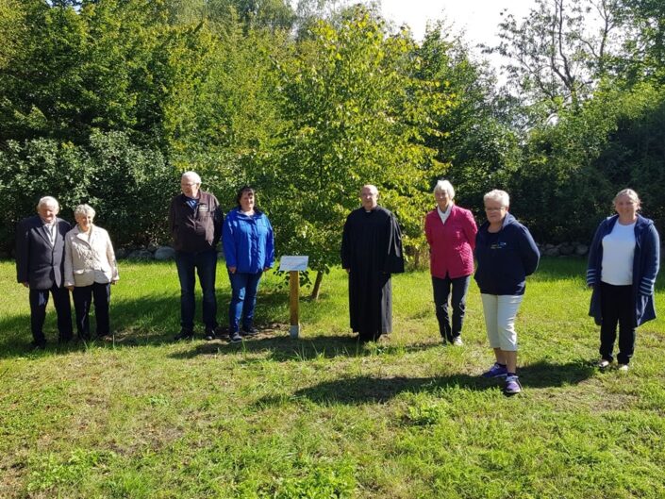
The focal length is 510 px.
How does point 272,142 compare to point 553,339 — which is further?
point 272,142

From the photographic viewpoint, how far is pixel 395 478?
3.21 m

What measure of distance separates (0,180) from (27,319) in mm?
7329

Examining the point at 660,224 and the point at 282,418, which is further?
the point at 660,224

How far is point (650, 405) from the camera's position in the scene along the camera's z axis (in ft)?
13.7

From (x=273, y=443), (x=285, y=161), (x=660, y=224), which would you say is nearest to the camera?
(x=273, y=443)

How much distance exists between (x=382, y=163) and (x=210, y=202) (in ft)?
7.87

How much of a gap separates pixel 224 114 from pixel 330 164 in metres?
12.3

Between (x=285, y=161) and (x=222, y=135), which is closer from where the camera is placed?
(x=285, y=161)

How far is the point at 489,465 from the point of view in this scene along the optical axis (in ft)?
10.9

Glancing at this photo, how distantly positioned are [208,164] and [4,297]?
14.0ft

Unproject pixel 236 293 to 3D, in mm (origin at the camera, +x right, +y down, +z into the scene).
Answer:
(-1164, 536, 6141)

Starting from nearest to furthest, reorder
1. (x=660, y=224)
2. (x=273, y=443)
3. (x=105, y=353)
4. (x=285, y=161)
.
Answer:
1. (x=273, y=443)
2. (x=105, y=353)
3. (x=285, y=161)
4. (x=660, y=224)

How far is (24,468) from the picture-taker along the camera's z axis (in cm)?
343

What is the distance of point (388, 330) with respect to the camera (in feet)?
19.4

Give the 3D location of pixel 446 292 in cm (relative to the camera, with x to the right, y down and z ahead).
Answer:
(132, 50, 585)

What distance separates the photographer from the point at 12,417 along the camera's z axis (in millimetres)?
4137

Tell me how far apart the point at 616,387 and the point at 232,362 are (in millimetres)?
3706

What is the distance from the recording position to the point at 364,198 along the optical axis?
575cm

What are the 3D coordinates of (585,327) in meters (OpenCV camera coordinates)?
(3.24, 1.00, 6.50)

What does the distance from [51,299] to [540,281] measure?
335 inches

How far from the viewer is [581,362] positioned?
205 inches

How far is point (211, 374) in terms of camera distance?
5062mm
